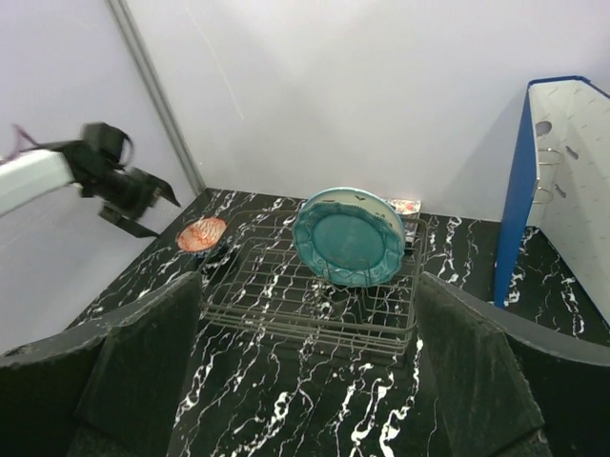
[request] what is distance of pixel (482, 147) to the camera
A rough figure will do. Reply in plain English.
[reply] The z-distance from the camera to pixel (482, 147) is 0.72 meters.
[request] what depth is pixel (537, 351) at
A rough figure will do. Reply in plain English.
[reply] From the lens, pixel (537, 351) is about 0.07 meters away.
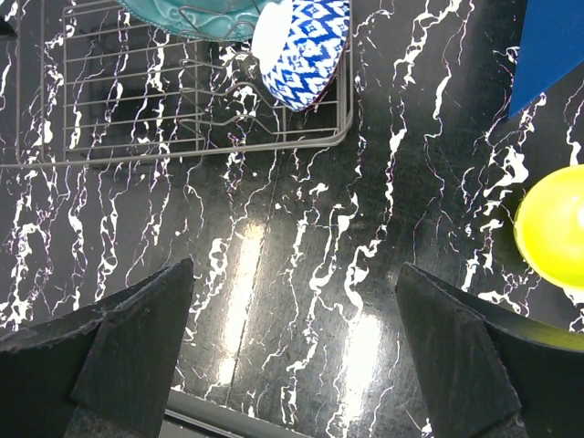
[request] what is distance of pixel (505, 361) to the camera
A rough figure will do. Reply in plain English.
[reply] The z-distance from the camera to pixel (505, 361) is 0.07 meters.
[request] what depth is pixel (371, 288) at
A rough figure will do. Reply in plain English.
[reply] From the lens, pixel (371, 288) is about 0.40 meters away.
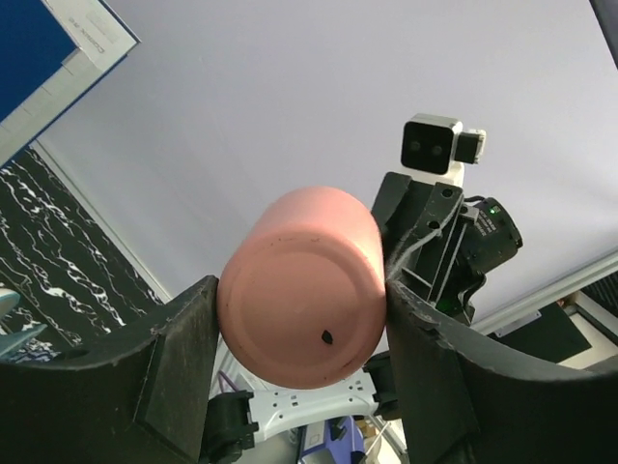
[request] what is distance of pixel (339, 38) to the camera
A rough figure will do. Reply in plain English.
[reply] The z-distance from the camera to pixel (339, 38) is 0.69 meters.
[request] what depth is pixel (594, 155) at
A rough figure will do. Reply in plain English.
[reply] From the lens, pixel (594, 155) is about 0.74 meters away.
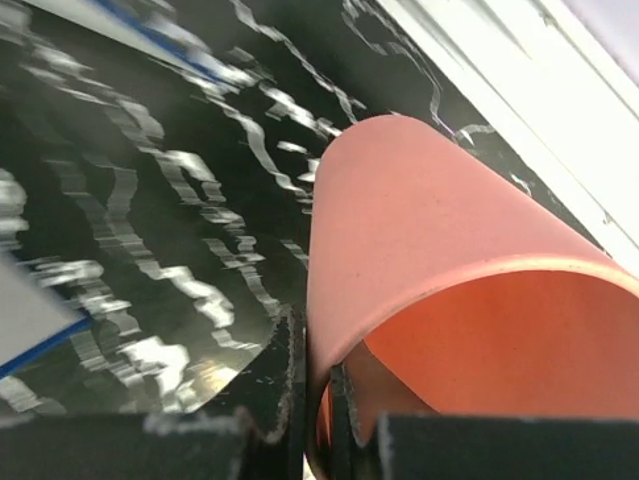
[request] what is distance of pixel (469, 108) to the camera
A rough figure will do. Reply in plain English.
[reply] The z-distance from the camera to pixel (469, 108) is 0.31 meters.
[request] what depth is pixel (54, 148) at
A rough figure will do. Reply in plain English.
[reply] From the lens, pixel (54, 148) is about 0.32 meters away.
